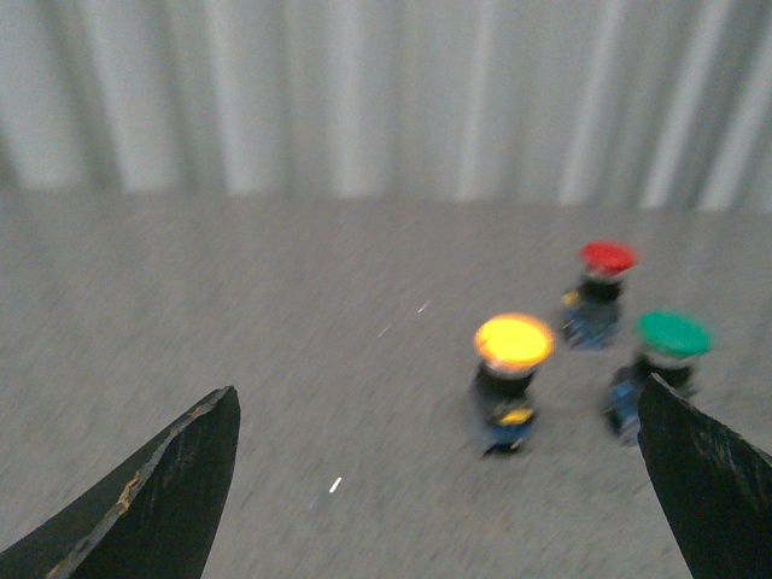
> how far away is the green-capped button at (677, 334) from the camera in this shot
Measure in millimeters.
261 mm
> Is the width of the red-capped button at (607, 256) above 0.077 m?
No
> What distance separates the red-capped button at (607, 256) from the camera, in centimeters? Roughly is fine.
34 cm
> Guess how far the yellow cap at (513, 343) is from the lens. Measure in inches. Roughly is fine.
10 in
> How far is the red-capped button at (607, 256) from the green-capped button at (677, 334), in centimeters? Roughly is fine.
9 cm
